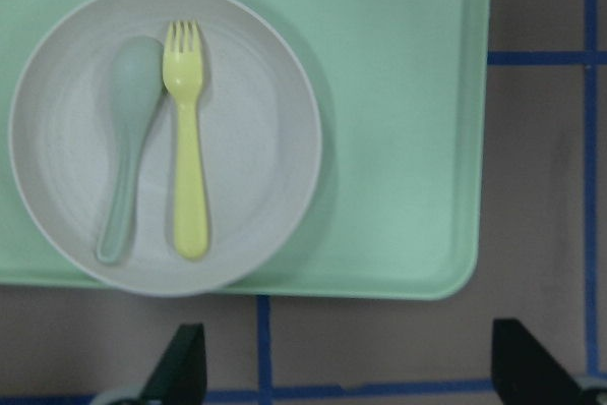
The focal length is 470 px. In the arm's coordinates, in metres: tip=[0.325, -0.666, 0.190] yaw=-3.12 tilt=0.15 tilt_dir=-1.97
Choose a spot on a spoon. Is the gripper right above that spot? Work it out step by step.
Spoon: pixel (135, 81)
Spot straight below the gripper: (314, 252)
Error right in the image ≈ -0.119 m
Error up in the image ≈ 0.120 m
Image right, in the arm's axes = (cos(yaw), sin(yaw)) = (cos(-3.12), sin(-3.12)) = (-1.000, -0.022)
Image up, in the arm's axes = (-sin(yaw), cos(yaw)) = (0.022, -1.000)
Move = error right × image right + error up × image up = -0.119 × (-1.000, -0.022) + 0.120 × (0.022, -1.000) = (0.122, -0.117) m
Goal = tip + move = (0.325, -0.666) + (0.122, -0.117) = (0.447, -0.783) m
Length of the move = √(0.122² + (-0.117)²) = 0.169 m
Lined up (within 0.02 m)? 0.169 ≥ 0.02, so no
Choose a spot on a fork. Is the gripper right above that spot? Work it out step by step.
Fork: pixel (182, 49)
Spot straight below the gripper: (314, 252)
Error right in the image ≈ -0.089 m
Error up in the image ≈ 0.143 m
Image right, in the arm's axes = (cos(yaw), sin(yaw)) = (cos(-3.12), sin(-3.12)) = (-1.000, -0.022)
Image up, in the arm's axes = (-sin(yaw), cos(yaw)) = (0.022, -1.000)
Move = error right × image right + error up × image up = -0.089 × (-1.000, -0.022) + 0.143 × (0.022, -1.000) = (0.092, -0.141) m
Goal = tip + move = (0.325, -0.666) + (0.092, -0.141) = (0.417, -0.807) m
Length of the move = √(0.092² + (-0.141)²) = 0.168 m
Lined up (within 0.02 m)? 0.168 ≥ 0.02, so no
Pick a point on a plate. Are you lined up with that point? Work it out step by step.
Plate: pixel (257, 112)
Spot straight below the gripper: (314, 252)
Error right in the image ≈ -0.039 m
Error up in the image ≈ 0.100 m
Image right, in the arm's axes = (cos(yaw), sin(yaw)) = (cos(-3.12), sin(-3.12)) = (-1.000, -0.022)
Image up, in the arm's axes = (-sin(yaw), cos(yaw)) = (0.022, -1.000)
Move = error right × image right + error up × image up = -0.039 × (-1.000, -0.022) + 0.100 × (0.022, -1.000) = (0.041, -0.099) m
Goal = tip + move = (0.325, -0.666) + (0.041, -0.099) = (0.366, -0.765) m
Length of the move = √(0.041² + (-0.099)²) = 0.107 m
Lined up (within 0.02 m)? 0.107 ≥ 0.02, so no
